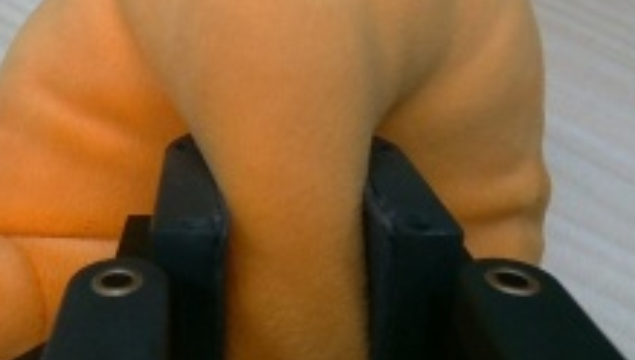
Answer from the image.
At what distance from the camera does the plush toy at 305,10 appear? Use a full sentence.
Relative to the camera, the plush toy at 305,10 sits at a depth of 8.3 centimetres.
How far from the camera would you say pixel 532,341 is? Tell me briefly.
In camera coordinates, pixel 532,341 has a depth of 6.5 centimetres.
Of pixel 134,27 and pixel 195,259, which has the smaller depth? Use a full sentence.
Looking at pixel 134,27 and pixel 195,259, the camera sits closer to pixel 195,259.
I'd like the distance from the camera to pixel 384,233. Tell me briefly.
Pixel 384,233 sits 8.0 centimetres from the camera.
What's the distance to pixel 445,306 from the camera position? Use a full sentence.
The estimated depth of pixel 445,306 from the camera is 8.0 centimetres.
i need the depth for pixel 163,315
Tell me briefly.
Pixel 163,315 has a depth from the camera of 6.4 centimetres.
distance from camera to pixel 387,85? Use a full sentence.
The distance from the camera to pixel 387,85 comes out to 9.4 centimetres.
